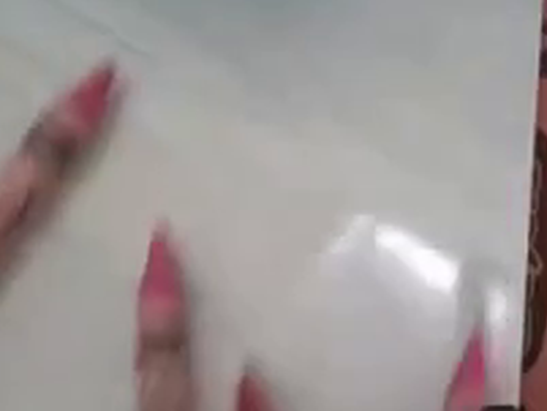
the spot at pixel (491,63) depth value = 18.0 cm
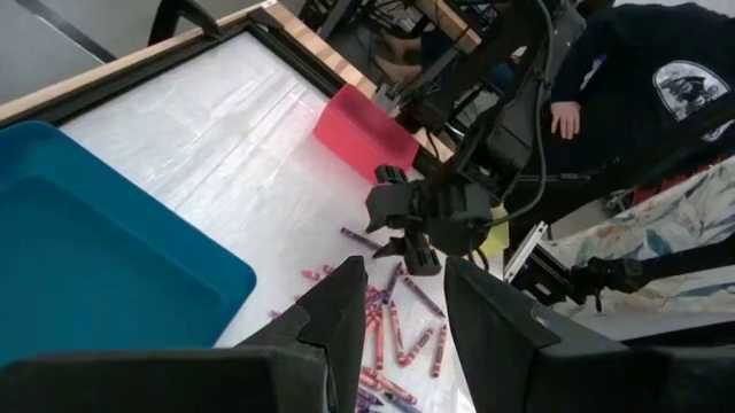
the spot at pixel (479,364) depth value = 8.0 cm
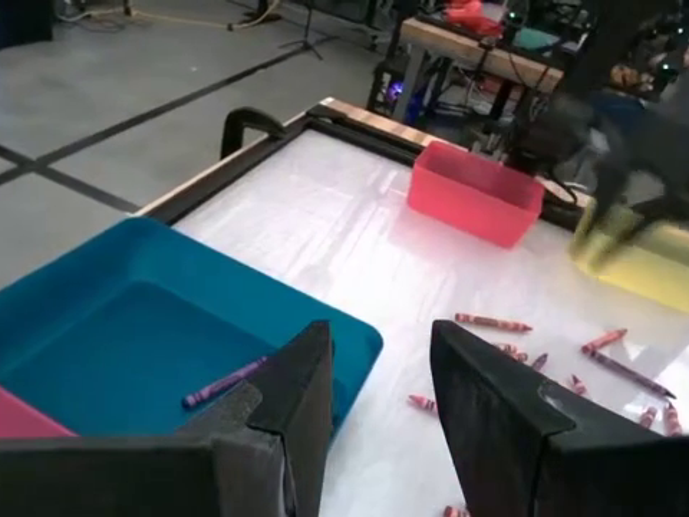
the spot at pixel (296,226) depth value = 61.4 cm
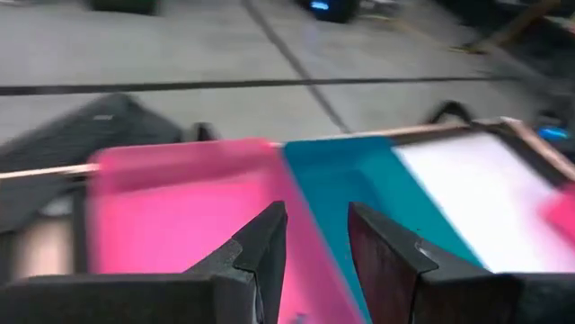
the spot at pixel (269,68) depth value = 230.3 cm
